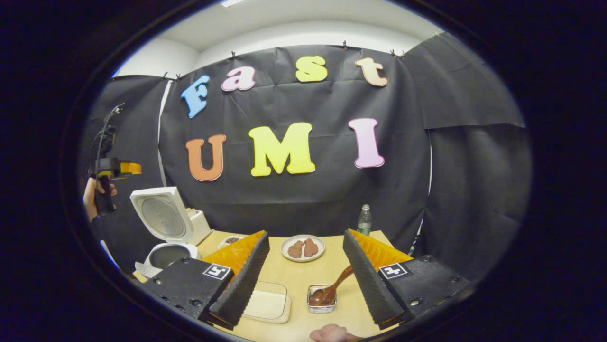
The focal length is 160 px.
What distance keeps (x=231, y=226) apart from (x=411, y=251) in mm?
1304

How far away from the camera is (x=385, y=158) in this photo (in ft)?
2.556

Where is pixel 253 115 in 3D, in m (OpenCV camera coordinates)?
(-0.298, -0.394, 0.808)

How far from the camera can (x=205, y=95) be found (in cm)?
76.3

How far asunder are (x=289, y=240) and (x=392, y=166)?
2.358 ft

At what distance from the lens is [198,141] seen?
0.791 m

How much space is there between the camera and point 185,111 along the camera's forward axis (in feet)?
2.502

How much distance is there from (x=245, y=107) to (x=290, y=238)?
87.2cm

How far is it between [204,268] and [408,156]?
39.71 inches

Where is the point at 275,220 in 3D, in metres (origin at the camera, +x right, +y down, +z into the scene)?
(-0.165, 0.291, 0.818)

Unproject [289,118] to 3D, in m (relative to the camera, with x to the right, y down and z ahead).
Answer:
(-0.085, -0.365, 0.816)

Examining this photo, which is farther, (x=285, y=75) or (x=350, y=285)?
(x=285, y=75)

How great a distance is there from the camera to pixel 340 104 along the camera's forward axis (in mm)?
803

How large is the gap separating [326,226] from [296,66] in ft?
3.876

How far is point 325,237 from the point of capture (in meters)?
0.692

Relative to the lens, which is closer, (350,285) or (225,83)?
(350,285)

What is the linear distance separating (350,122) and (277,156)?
0.459 m

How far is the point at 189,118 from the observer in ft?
2.534

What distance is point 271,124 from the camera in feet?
2.675

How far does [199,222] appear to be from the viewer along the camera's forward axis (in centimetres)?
65.6
